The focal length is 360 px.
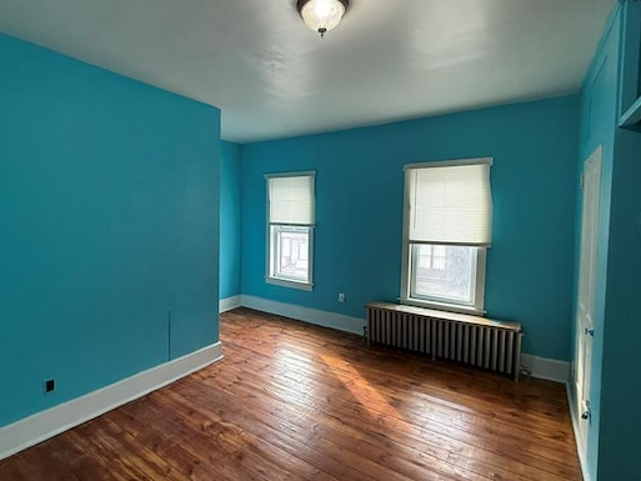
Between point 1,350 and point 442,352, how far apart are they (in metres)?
3.65

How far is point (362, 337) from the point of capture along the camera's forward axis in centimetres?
442

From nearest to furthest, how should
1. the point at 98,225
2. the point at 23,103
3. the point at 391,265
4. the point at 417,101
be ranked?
the point at 23,103 → the point at 98,225 → the point at 417,101 → the point at 391,265

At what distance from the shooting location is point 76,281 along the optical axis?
96.3 inches

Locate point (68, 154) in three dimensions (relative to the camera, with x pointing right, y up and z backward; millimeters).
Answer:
(-1764, 602, -2360)

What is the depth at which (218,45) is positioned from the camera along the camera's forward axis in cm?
224

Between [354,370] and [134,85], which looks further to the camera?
[354,370]

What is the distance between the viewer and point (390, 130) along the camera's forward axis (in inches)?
165

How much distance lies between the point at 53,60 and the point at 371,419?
3.37 metres

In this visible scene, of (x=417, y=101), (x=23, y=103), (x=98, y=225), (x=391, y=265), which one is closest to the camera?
(x=23, y=103)

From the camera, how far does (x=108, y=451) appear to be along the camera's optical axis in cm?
222

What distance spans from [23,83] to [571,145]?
428 cm

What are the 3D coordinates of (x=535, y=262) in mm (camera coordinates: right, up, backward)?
(2010, -208, -3556)

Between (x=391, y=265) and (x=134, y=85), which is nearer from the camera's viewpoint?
(x=134, y=85)

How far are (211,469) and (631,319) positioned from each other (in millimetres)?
2390

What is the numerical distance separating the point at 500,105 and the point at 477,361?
2.48 m

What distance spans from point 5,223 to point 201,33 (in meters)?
1.68

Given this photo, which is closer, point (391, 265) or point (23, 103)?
point (23, 103)

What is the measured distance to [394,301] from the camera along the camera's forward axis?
429 centimetres

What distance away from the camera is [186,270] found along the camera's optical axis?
329 centimetres

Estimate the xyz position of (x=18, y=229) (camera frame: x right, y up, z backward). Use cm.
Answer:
(-192, 7, -213)

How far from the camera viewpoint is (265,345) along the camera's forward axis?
4.07 metres

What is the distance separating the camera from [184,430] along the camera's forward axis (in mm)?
2480
